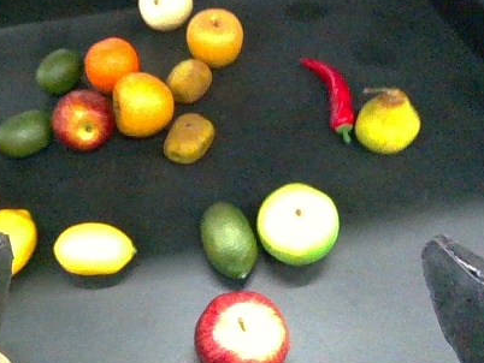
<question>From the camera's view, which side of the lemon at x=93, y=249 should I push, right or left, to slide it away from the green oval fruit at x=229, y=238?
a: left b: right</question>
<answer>b</answer>
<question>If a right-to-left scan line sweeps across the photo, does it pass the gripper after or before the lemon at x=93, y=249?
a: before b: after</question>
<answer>a</answer>
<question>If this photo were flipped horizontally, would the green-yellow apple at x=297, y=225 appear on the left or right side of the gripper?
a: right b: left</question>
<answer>b</answer>
